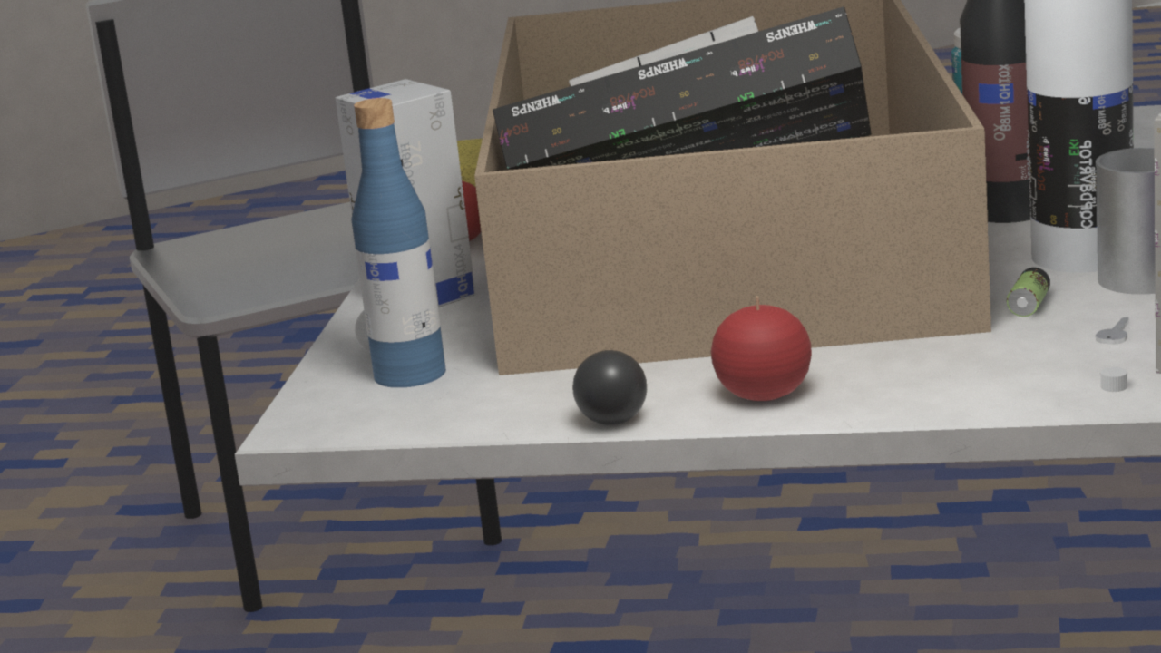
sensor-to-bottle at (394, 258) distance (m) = 1.67
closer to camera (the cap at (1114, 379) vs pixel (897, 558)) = cap at (1114, 379)
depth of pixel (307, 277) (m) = 3.05
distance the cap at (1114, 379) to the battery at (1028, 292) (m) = 0.17
